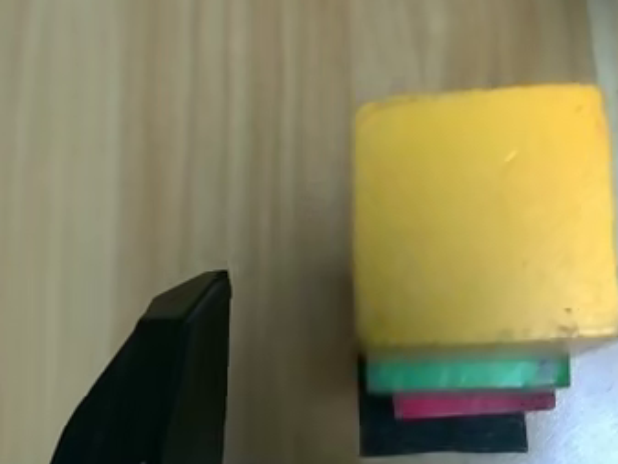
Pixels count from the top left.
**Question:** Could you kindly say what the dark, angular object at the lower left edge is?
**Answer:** A gripper finger

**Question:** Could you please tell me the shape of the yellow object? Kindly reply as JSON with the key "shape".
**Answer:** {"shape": "cube"}

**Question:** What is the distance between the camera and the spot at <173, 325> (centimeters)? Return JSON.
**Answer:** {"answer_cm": 9.9}

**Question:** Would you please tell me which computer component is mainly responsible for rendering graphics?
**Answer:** The GPU (graphics processing unit)

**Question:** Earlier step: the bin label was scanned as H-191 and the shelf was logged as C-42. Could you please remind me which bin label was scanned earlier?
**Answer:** H-191

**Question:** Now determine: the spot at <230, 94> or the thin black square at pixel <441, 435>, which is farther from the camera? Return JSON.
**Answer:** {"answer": "spot at <230, 94>"}

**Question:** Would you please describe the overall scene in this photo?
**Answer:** The photo looks down on a stack of coloured pieces, with a yellow block on top and green, pinkish-red and black pieces beneath it. The stack is on the right, over a surface with a light wood grain and a pale greyish area at the lower right. A dark gripper finger reaches in from the lower left.

